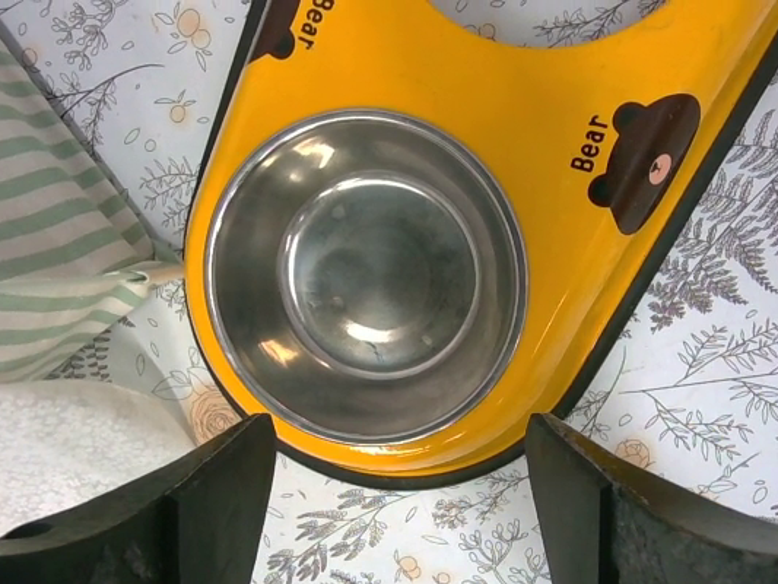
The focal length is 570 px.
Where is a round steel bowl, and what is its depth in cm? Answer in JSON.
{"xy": [365, 263], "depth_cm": 27.8}
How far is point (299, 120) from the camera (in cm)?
22.7
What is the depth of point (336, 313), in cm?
28.5
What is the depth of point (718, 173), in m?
0.240
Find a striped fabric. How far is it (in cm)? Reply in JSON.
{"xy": [41, 254], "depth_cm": 23.4}
